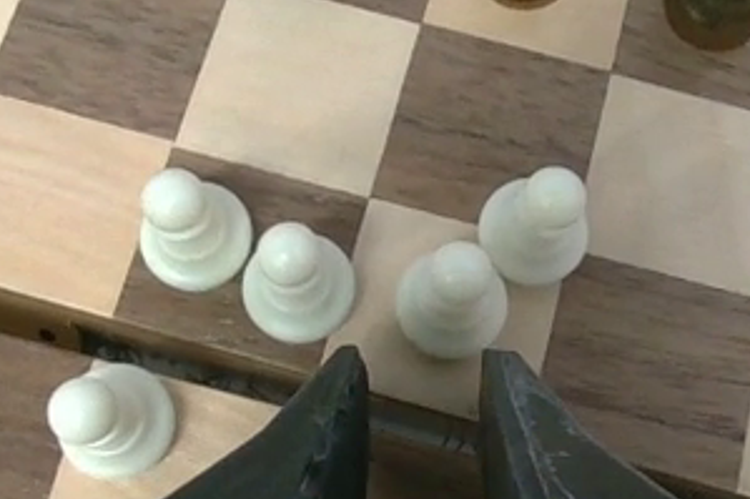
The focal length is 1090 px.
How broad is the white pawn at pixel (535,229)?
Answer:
0.015 meters
